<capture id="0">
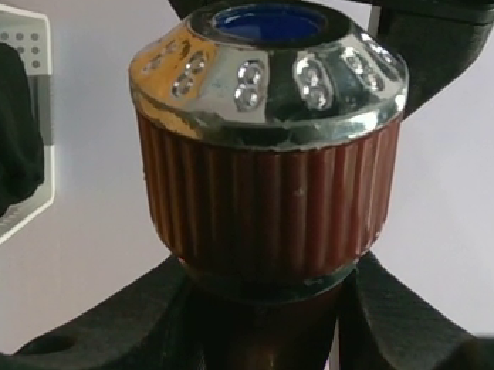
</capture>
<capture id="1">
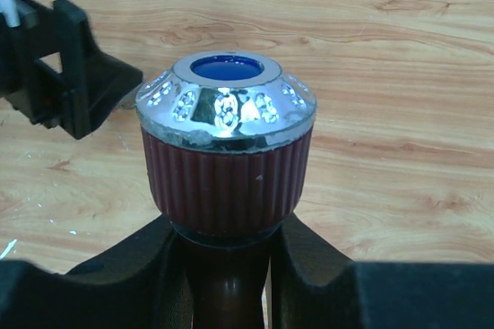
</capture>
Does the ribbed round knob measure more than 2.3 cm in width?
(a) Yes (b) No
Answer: a
